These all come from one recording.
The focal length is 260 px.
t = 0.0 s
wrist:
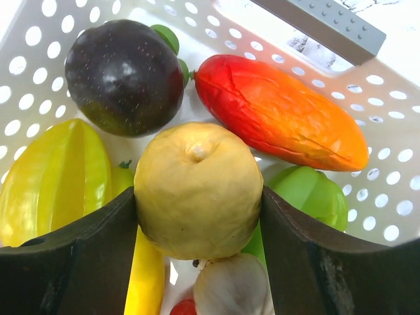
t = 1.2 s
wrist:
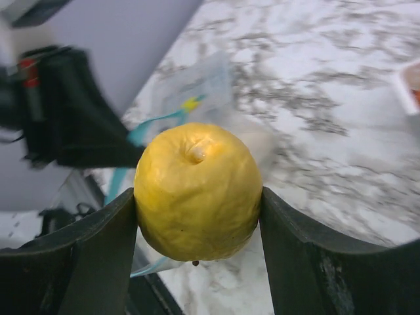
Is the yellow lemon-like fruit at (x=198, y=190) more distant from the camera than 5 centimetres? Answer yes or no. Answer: Yes
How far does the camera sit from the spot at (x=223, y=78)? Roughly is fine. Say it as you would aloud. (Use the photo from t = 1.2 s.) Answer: Fifty-two centimetres
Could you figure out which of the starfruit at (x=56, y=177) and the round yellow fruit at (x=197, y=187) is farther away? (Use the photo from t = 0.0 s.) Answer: The starfruit
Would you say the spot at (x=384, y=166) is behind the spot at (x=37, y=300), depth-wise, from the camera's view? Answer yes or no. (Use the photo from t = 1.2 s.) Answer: Yes
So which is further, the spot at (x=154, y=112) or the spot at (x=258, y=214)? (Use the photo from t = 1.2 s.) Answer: The spot at (x=154, y=112)
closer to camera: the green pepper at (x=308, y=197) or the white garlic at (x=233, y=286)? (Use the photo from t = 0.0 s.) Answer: The white garlic
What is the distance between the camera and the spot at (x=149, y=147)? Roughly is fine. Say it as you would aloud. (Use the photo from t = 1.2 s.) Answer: Thirteen centimetres
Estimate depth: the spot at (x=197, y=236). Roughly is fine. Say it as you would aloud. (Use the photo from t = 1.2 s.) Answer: Twelve centimetres
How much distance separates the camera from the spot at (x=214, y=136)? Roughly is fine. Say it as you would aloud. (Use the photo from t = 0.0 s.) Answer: Twelve centimetres
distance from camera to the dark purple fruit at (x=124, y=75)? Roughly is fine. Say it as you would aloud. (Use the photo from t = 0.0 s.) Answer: Twelve centimetres
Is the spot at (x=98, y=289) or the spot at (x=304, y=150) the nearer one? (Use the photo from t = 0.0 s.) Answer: The spot at (x=98, y=289)
